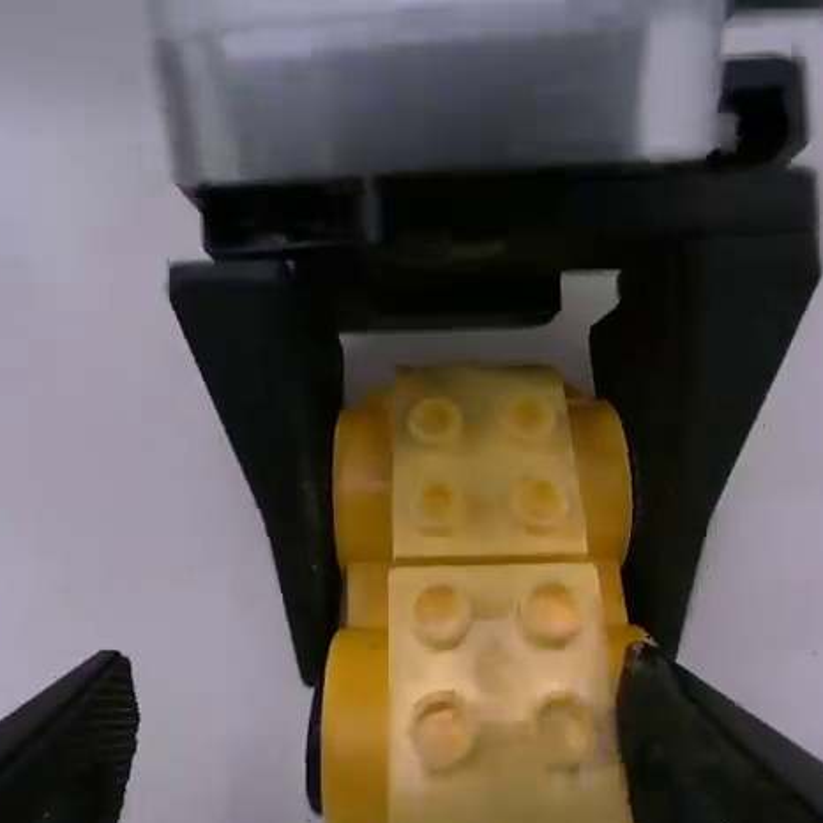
* **required lateral move for the pale yellow block seen at <502, 749>:** Right
